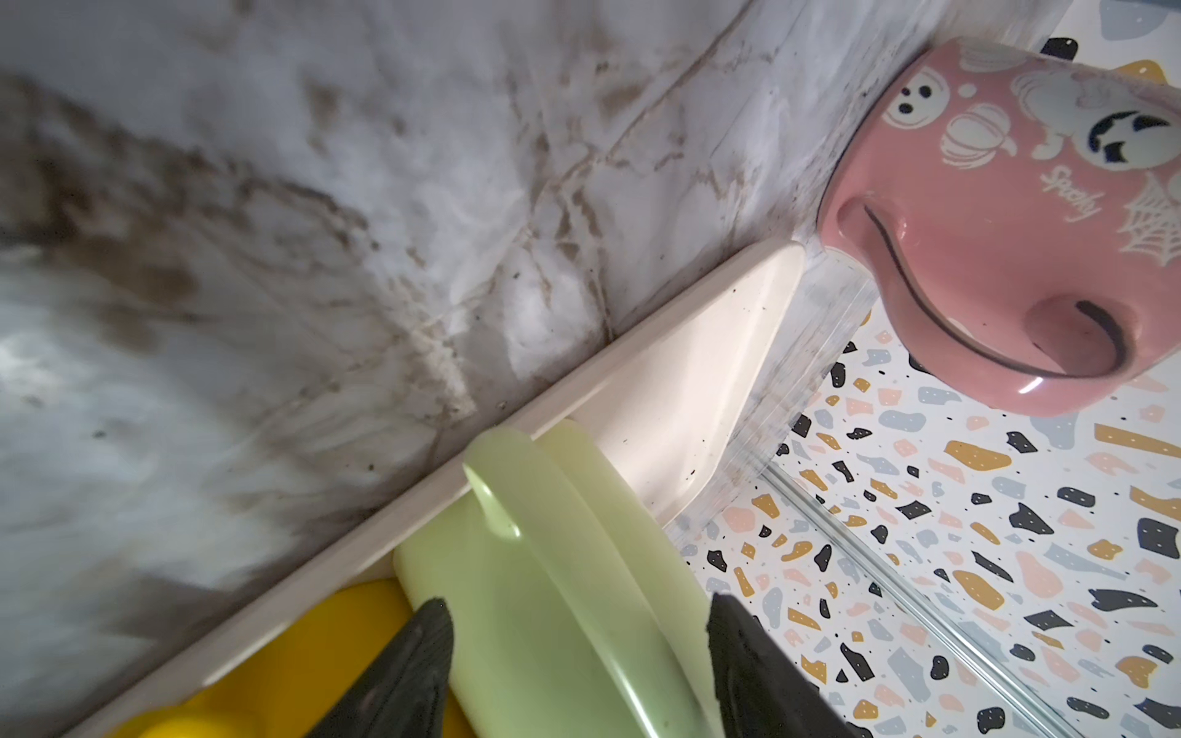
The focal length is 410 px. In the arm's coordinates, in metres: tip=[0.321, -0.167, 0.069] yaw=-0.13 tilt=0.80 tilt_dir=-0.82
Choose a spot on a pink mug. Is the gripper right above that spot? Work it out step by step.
Pink mug: pixel (1002, 198)
Where the gripper would land: (462, 451)
Error right in the picture: about 0.186 m
Error up in the picture: about 0.030 m
Picture right, in the arm's axes = (cos(yaw), sin(yaw)) = (cos(-0.13), sin(-0.13)) = (0.992, -0.130)
Picture up, in the arm's axes = (-sin(yaw), cos(yaw)) = (0.130, 0.992)
Move = error right * picture right + error up * picture up = 0.186 * (0.992, -0.130) + 0.030 * (0.130, 0.992) = (0.188, 0.006) m
Goal = tip + move = (0.321, -0.167) + (0.188, 0.006) = (0.509, -0.161) m
Distance to move = sqrt(0.188^2 + 0.006^2) = 0.188 m
Lined up (within 0.02 m)? 0.188 >= 0.02, so no
